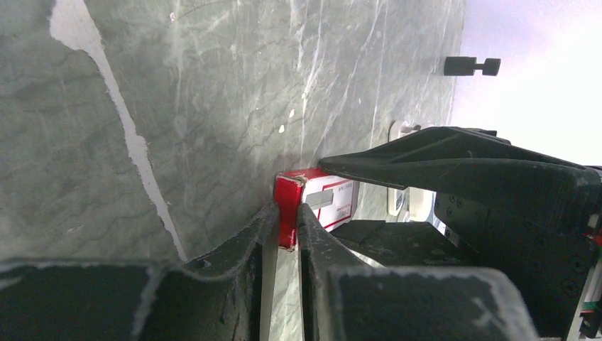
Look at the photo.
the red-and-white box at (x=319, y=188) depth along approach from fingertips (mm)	14
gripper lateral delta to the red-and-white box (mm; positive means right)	16
